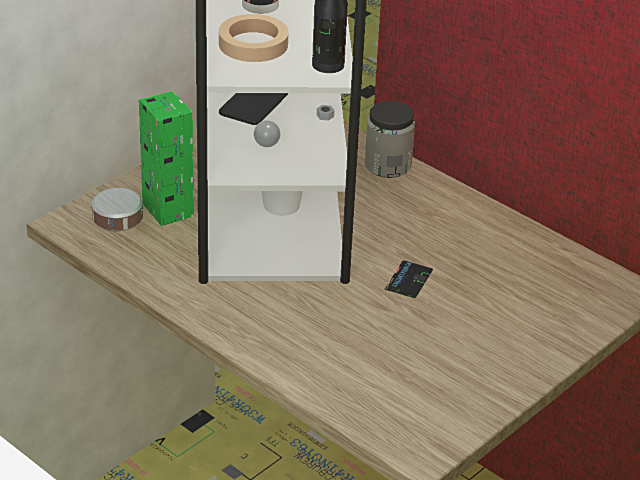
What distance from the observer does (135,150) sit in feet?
10.226

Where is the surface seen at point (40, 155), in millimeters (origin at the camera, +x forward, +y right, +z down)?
(2923, -513, -155)

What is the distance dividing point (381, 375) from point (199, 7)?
609mm

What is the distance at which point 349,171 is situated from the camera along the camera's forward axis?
8.000 ft

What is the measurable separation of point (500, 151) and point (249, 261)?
73.8 cm

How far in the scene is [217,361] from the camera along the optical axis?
8.003ft

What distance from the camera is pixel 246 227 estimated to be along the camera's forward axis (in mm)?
2664

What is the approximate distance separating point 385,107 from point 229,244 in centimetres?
39.2

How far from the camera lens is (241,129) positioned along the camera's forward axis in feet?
8.466

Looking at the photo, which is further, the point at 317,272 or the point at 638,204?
the point at 638,204

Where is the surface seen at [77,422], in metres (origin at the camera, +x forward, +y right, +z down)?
(3.360, -0.511, 0.385)

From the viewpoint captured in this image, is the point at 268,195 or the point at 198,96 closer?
the point at 198,96

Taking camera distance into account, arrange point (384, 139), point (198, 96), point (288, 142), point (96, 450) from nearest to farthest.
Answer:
point (198, 96), point (288, 142), point (384, 139), point (96, 450)

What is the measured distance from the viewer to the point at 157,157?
2599mm

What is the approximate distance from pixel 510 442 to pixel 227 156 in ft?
4.105

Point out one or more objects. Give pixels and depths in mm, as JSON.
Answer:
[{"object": "card", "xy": [409, 279], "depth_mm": 2582}, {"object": "box", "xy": [167, 157], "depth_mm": 2601}]

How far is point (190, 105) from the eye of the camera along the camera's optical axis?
3.182 metres

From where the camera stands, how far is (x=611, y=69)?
2842 mm
